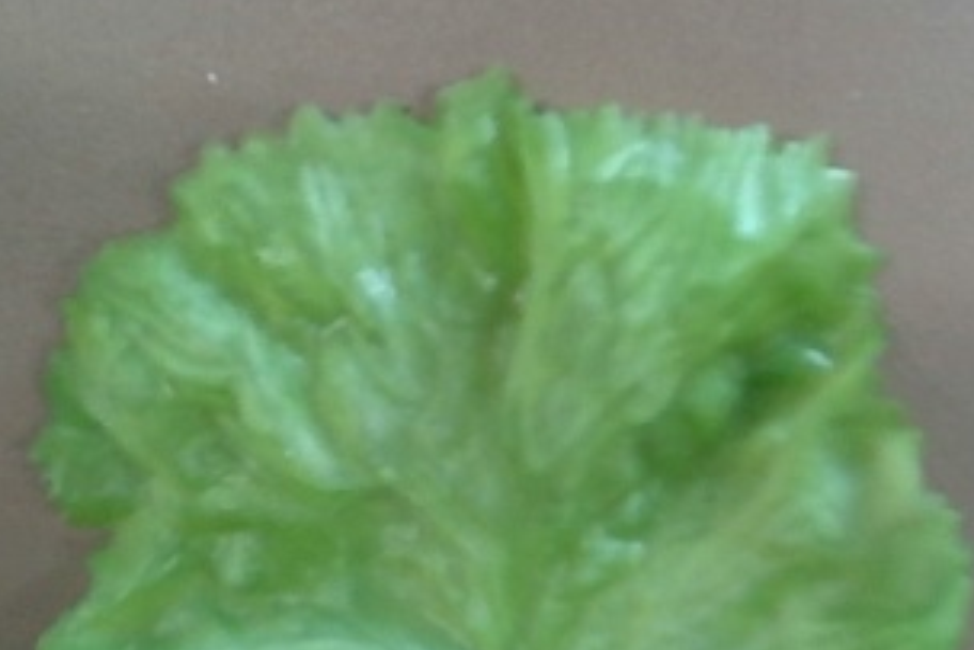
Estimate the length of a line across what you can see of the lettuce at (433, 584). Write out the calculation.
Actual span ≈ 11.2 cm
Edge pixels: (91, 584), (969, 584)
Apparent span = 969 - 91 = 878 px
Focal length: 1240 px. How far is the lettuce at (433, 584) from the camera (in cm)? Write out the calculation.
Depth = focal length * actual span / apparent span = 1240 * 11.2 / 878 = 15.8 cm
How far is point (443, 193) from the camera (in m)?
0.16
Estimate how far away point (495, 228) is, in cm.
15.6
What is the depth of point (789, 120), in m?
0.16
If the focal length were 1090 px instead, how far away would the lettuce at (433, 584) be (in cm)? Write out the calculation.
Depth = focal length * actual span / apparent span = 1090 * 11.2 / 878 = 13.9 cm
